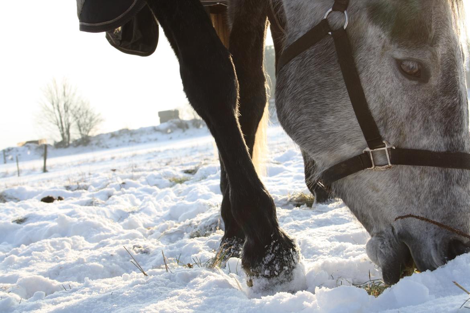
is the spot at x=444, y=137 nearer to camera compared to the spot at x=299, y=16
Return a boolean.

True

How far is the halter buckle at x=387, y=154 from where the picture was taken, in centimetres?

The camera is separated from the halter buckle at x=387, y=154 by 82.9 cm.

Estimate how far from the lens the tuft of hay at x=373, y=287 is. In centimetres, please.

The range from the camera to the tuft of hay at x=373, y=287 is 82.8 cm.

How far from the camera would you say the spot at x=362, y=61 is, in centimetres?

The camera is separated from the spot at x=362, y=61 by 86.0 cm.

